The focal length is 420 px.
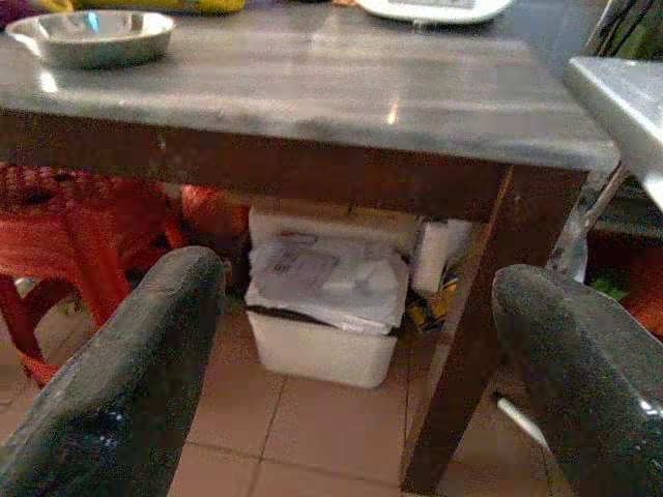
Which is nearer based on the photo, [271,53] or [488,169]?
[488,169]

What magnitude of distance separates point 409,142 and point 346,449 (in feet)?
2.41

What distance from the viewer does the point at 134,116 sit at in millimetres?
349

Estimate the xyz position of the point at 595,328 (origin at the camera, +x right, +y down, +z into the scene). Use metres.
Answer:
(0.045, 0.014, 0.071)

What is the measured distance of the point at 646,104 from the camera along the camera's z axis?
1.370 feet

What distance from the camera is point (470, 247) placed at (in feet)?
1.47

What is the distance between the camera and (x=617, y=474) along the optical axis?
0.202 feet

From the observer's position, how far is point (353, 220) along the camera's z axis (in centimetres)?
98.6

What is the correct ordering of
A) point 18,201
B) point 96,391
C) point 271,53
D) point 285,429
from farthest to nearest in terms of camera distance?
point 285,429, point 18,201, point 271,53, point 96,391

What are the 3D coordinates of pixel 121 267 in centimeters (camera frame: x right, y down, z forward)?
(-36.8, 3.2, 73.0)

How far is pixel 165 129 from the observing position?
1.165ft

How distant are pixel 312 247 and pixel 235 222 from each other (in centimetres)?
26.3

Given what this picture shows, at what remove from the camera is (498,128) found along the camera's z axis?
1.090 ft

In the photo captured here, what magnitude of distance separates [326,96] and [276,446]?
74.3 centimetres

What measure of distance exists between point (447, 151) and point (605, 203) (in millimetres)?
547

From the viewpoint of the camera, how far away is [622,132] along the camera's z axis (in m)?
0.41

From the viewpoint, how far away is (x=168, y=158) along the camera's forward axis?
383 millimetres

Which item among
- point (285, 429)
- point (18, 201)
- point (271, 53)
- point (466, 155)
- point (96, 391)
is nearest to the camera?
point (96, 391)

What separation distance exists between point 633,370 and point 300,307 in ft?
2.55

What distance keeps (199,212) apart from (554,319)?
3.465ft

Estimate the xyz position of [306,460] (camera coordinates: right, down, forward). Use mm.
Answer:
(-52, 429, 847)

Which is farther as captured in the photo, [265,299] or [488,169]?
[265,299]

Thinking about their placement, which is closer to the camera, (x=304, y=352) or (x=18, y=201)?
(x=18, y=201)
